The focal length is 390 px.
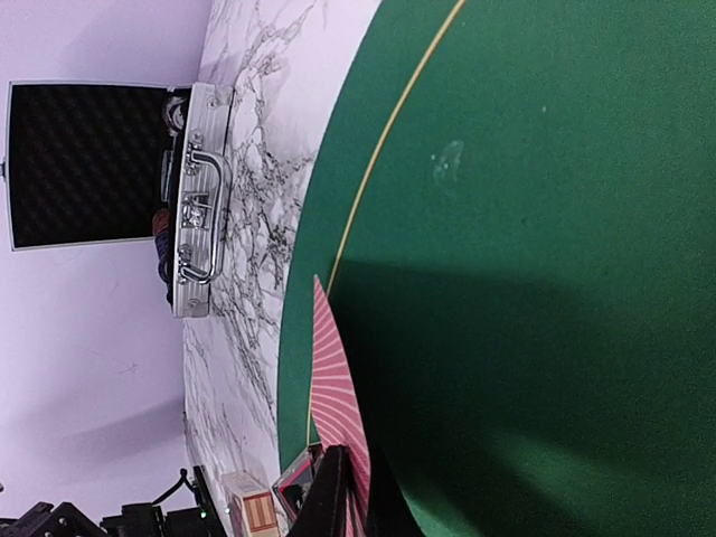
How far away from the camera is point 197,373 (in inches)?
16.80

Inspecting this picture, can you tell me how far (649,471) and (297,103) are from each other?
0.184m

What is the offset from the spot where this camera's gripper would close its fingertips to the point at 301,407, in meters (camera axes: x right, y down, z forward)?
(-0.022, 0.011, 0.070)

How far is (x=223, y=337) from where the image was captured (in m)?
0.295

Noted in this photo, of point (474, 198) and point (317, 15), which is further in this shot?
point (317, 15)

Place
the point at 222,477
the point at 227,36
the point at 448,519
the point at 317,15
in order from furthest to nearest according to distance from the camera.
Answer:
the point at 227,36
the point at 222,477
the point at 317,15
the point at 448,519

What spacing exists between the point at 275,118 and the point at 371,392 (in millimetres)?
148

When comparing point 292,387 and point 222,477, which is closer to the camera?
point 292,387

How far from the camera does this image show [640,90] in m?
0.048

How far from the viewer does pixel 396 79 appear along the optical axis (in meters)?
0.106

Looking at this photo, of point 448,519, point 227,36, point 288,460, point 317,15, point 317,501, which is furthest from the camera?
point 227,36

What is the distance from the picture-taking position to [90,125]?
0.370 meters

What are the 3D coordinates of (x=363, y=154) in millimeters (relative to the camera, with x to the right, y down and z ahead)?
(5, -36, 121)

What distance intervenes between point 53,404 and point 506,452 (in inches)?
26.74

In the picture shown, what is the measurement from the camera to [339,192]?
133mm

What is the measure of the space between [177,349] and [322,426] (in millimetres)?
533

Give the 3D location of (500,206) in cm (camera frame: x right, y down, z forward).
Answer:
(3.2, -1.3, 7.7)

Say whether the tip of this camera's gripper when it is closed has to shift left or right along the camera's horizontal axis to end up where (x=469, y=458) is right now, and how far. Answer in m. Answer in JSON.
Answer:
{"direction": "right", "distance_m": 0.028}

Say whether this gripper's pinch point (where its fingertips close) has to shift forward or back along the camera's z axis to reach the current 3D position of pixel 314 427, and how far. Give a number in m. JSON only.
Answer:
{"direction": "forward", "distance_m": 0.060}

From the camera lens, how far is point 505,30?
0.235 ft

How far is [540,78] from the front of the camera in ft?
0.216

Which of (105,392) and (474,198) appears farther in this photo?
(105,392)

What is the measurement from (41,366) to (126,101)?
41.6 centimetres

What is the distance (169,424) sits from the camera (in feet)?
1.979

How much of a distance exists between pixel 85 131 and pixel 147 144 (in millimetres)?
85

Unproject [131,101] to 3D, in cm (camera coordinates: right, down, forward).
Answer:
(-26.7, -20.2, 39.2)

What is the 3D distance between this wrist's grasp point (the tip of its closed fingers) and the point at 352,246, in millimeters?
67
